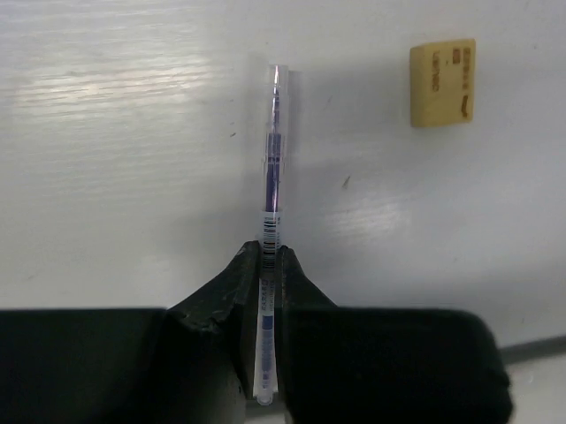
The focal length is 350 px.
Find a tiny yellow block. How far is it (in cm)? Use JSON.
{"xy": [442, 81], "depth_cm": 13.5}
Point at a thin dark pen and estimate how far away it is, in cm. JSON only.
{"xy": [272, 159], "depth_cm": 14.0}
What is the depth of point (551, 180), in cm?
16.8
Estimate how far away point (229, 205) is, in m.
0.149
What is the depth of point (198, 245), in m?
0.153
